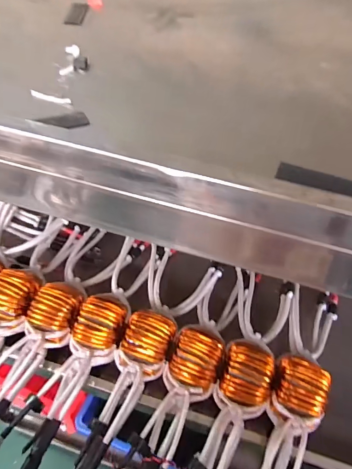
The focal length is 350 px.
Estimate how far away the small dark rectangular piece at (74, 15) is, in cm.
36.3
